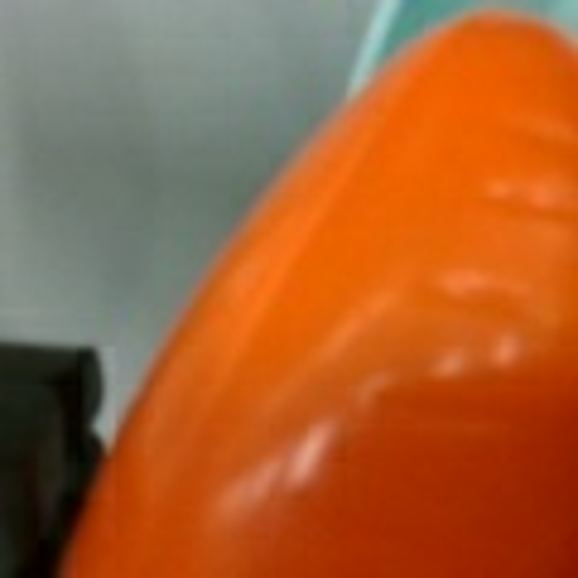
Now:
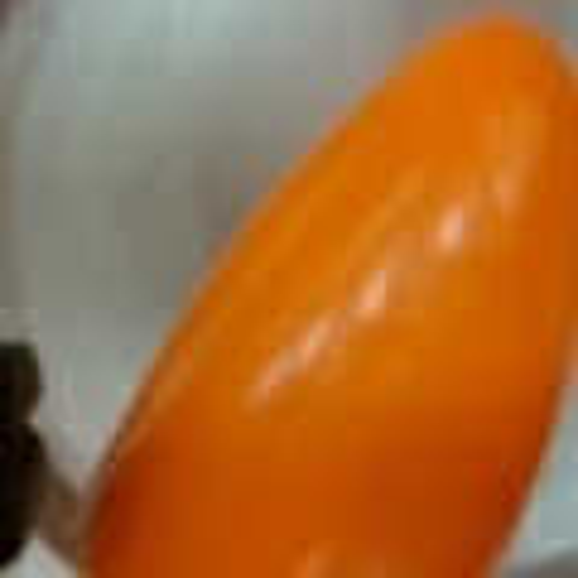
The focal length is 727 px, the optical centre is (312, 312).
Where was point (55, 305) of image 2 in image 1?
out of view
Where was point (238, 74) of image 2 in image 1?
out of view
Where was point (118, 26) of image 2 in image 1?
out of view
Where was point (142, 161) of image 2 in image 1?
out of view
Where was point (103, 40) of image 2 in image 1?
out of view
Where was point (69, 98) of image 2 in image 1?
out of view
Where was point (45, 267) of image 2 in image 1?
out of view
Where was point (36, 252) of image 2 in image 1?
out of view
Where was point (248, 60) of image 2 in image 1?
out of view
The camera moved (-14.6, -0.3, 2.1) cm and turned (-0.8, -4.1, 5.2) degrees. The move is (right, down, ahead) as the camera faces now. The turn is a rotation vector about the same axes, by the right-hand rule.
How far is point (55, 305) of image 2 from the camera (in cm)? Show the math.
Same point in image 1: out of view, so can't triangulate
Depth ≈ 9.5 cm
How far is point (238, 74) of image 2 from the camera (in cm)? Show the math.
Same point in image 1: out of view, so can't triangulate
Depth ≈ 8.7 cm
